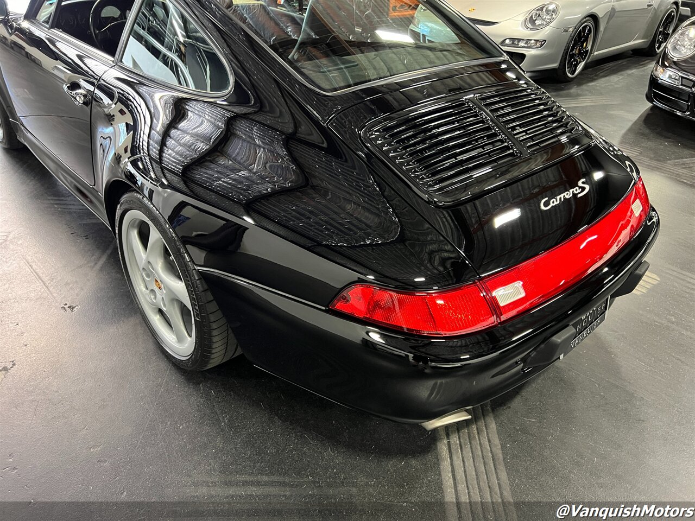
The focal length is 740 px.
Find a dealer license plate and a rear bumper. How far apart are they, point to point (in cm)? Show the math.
Dealer license plate: pixel (589, 323), depth: about 261.9 cm
Rear bumper: pixel (409, 359), depth: about 226.9 cm
Gap in the image plane: about 67.5 cm
Depth gap = 261.9 - 226.9 = 35.0 cm
Straight-line distance = sqrt(gap in the image plane^2 + depth gap^2) = sqrt(67.5^2 + 35.0^2) = 76.0 cm
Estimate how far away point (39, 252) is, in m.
3.798
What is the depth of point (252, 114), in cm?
262.3
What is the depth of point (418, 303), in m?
2.254
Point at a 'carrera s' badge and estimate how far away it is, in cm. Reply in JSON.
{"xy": [566, 195], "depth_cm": 254.3}
